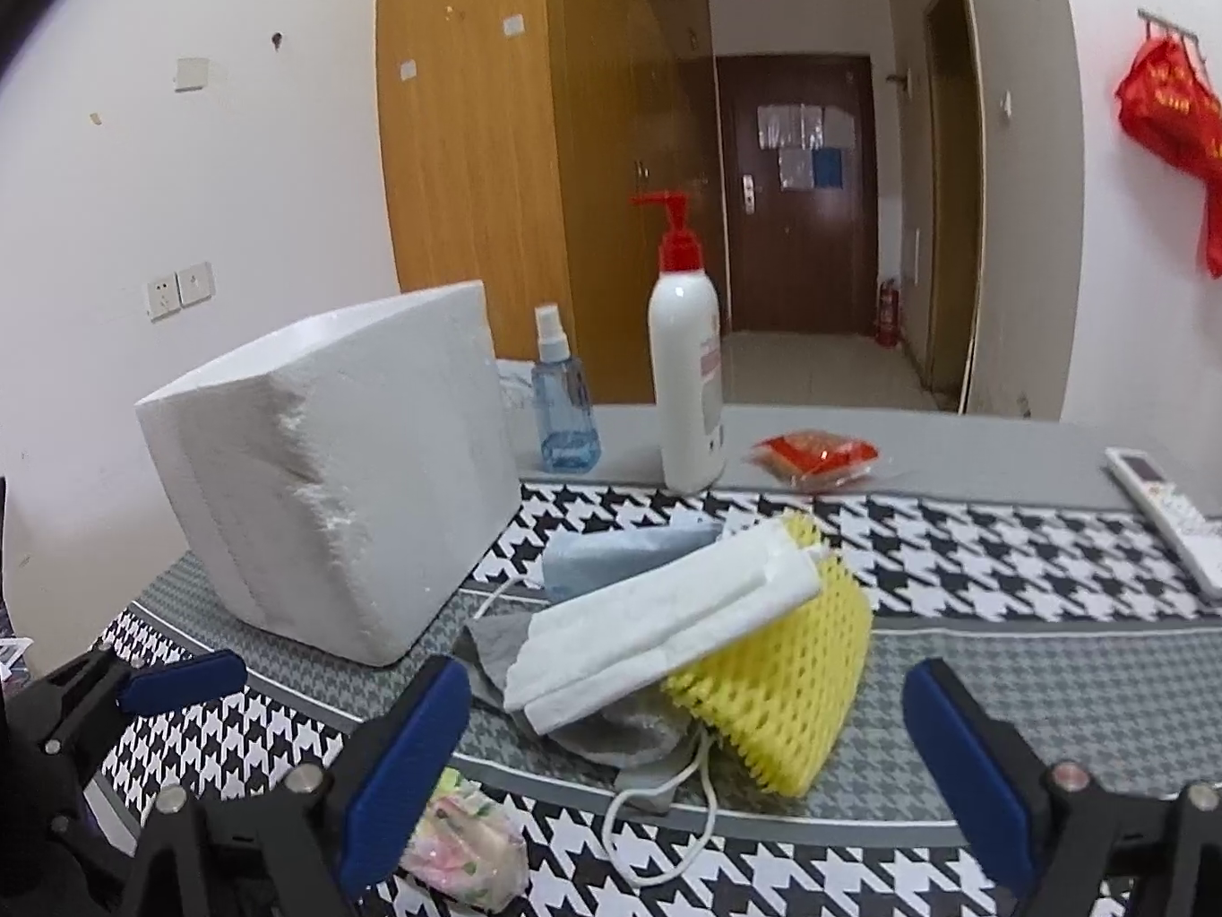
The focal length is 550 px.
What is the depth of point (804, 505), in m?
0.35
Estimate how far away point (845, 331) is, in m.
3.63
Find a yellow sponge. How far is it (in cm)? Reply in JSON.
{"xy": [781, 690], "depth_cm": 17.5}
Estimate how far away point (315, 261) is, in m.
1.08
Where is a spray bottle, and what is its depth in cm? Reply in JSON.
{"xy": [686, 363], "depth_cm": 33.0}
